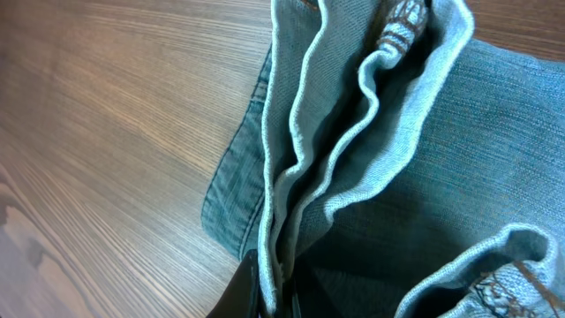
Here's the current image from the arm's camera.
<question>How far away from the viewer does the spot at 24,196 sit?</question>
<answer>By my estimate, the spot at 24,196 is 43 cm from the camera.</answer>
<question>At what distance from the camera does the spot at 240,27 appear?</question>
<answer>Relative to the camera, the spot at 240,27 sits at a depth of 25 cm.</answer>
<question>What's the z-distance of the spot at 99,185 from the camera?</question>
<answer>Relative to the camera, the spot at 99,185 sits at a depth of 35 cm.</answer>
<question>How much is the distance from the spot at 24,196 to the spot at 53,273?</question>
<answer>The direct distance between the spot at 24,196 and the spot at 53,273 works out to 13 cm.</answer>
<question>how far away is the spot at 228,36 from the camera in this shot</question>
<answer>The scene depth at the spot at 228,36 is 26 cm.</answer>
<question>Now find how far the spot at 240,27 is from the spot at 153,76.</question>
<answer>Straight-line distance, the spot at 153,76 to the spot at 240,27: 12 cm.</answer>
<question>The spot at 41,237 closer than the spot at 153,76? Reply YES or NO.</question>
<answer>NO</answer>
<question>Work out how far the spot at 53,273 is from the camera's viewpoint.</question>
<answer>The photo places the spot at 53,273 at a depth of 40 cm.</answer>
